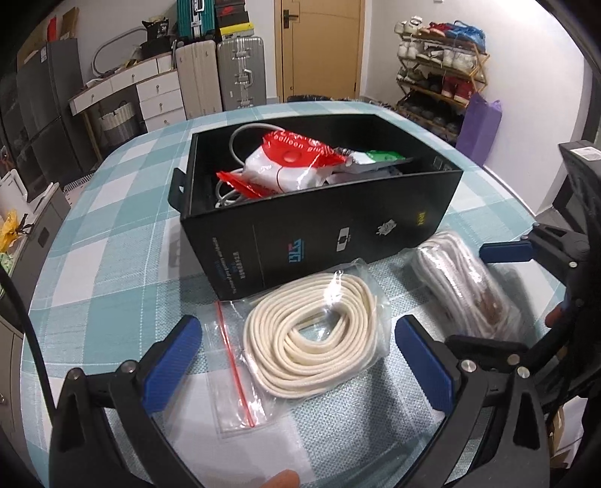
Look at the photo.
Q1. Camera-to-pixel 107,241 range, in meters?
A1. Approx. 0.18 m.

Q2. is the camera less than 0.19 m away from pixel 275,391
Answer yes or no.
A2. Yes.

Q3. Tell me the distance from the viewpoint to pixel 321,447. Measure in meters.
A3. Approx. 0.09 m.

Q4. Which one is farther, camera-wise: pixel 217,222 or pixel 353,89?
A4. Pixel 353,89.

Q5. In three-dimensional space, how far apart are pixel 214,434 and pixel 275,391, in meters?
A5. Approx. 0.04 m.

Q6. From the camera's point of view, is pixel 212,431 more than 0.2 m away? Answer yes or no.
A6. No.

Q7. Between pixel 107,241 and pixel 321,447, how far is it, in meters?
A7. Approx. 0.26 m.

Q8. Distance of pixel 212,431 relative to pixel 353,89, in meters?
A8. Approx. 2.81 m.

